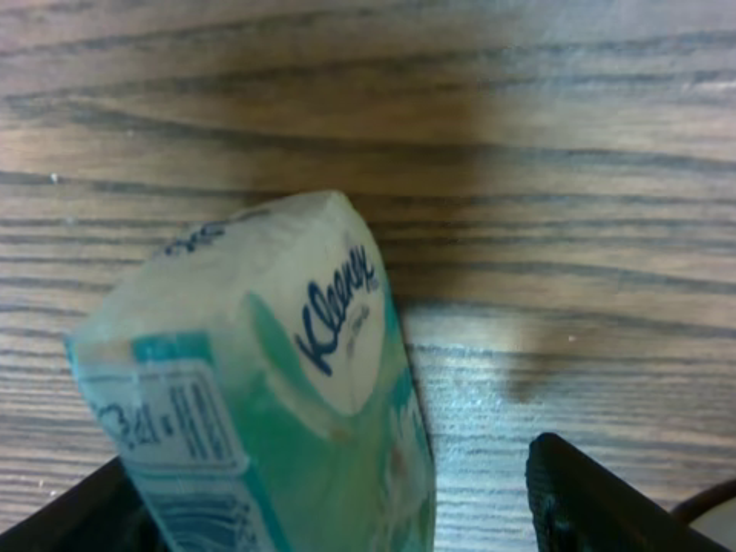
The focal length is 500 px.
(1) Tell me the distance from the viewpoint to the Kleenex pack. In centimeters, please. Just the number.
Solution: 5.4
(2) how far sideways is the Kleenex pack from the tool tip
In centimeters, please. Just the number. Count left as positive.
Solution: 1.4
(3) tell me up or down in the wrist image to point at the Kleenex pack
Solution: up
